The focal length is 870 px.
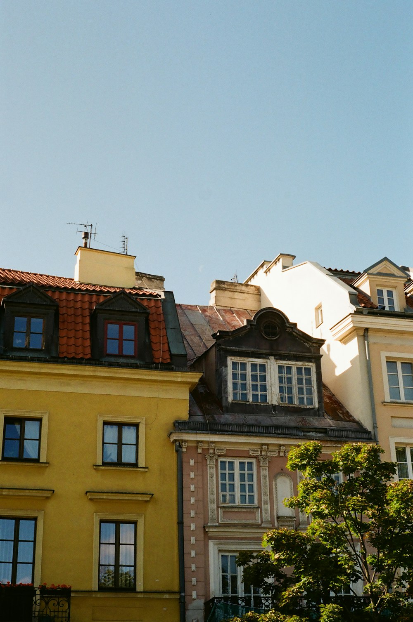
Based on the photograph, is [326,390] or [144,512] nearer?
[144,512]

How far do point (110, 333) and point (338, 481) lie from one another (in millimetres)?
8468

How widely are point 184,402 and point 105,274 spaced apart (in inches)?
291

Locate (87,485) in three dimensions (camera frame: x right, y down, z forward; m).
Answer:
(-3.34, 4.92, 24.38)

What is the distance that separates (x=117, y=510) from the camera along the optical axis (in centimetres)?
2433

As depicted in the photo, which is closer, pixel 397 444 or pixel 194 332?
pixel 397 444

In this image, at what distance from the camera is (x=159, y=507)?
971 inches

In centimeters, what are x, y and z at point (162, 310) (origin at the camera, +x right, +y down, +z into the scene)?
(-142, -2, 2823)

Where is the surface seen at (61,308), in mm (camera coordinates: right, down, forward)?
(-4490, -83, 26812)

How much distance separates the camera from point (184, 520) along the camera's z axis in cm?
2464

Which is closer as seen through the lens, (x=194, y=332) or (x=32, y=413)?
(x=32, y=413)

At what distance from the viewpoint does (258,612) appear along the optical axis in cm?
2222

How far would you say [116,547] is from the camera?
23984 millimetres

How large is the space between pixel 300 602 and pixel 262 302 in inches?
674

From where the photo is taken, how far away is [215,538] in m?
24.7

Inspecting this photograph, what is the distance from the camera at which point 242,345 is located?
28250 mm

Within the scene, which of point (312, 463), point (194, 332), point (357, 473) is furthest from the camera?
point (194, 332)

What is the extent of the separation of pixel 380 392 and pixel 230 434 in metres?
5.75

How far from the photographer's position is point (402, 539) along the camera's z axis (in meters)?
20.4

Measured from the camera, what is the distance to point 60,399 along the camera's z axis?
25.2 m

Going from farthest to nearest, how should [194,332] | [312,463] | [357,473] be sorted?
[194,332] → [357,473] → [312,463]

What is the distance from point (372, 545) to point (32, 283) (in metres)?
12.6

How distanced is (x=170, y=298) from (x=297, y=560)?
430 inches
